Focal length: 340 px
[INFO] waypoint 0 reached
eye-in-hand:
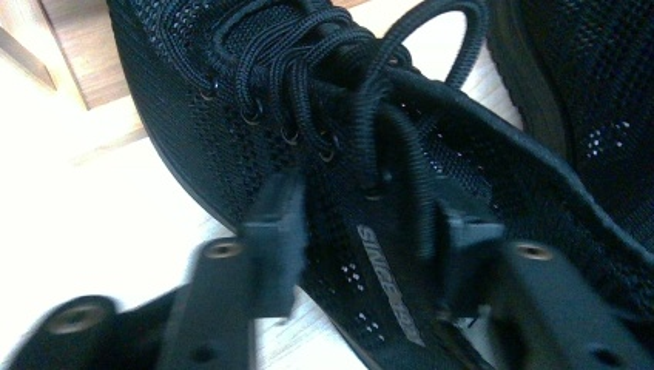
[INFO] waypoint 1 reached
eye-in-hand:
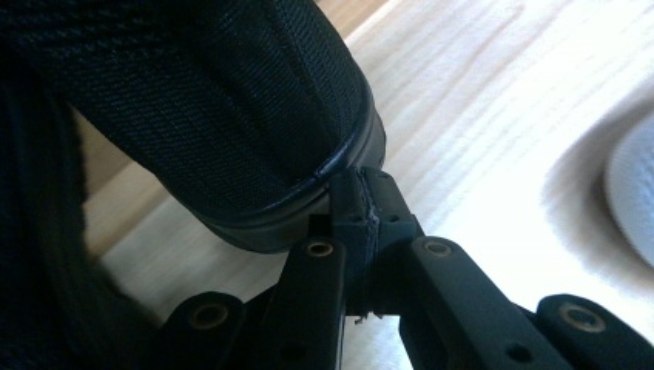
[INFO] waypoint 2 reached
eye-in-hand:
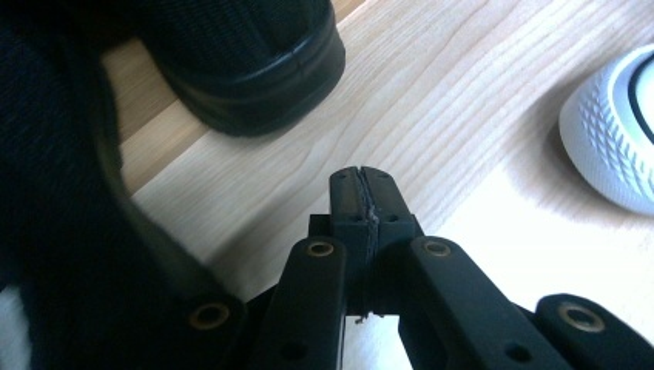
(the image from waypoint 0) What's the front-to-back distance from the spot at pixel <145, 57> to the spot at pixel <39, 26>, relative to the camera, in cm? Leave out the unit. 5.7
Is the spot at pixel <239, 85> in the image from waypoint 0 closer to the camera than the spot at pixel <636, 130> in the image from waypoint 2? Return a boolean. true
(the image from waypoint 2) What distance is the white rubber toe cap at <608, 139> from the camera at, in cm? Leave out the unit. 14.4
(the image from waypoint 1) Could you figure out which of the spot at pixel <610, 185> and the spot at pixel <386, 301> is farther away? spot at pixel <610, 185>
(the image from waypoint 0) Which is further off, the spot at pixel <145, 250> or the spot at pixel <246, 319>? spot at pixel <145, 250>
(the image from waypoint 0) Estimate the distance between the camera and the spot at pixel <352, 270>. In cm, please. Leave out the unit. 10.0
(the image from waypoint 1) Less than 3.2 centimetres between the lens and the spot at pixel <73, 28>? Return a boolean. false
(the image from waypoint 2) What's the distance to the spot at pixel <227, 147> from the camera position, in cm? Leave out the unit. 18.0
